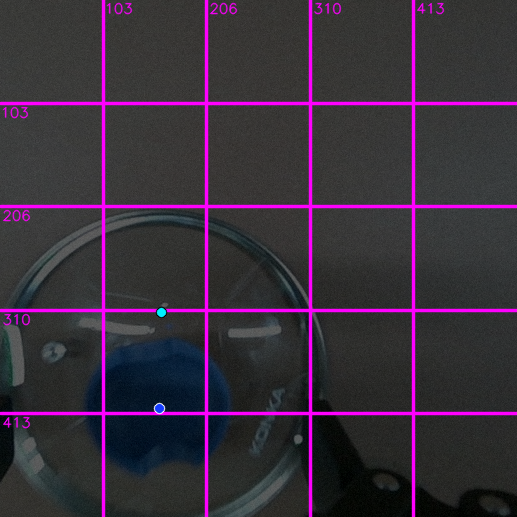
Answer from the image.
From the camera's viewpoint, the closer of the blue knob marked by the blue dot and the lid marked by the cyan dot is the blue knob.
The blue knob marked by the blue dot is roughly 64 millimeters across.
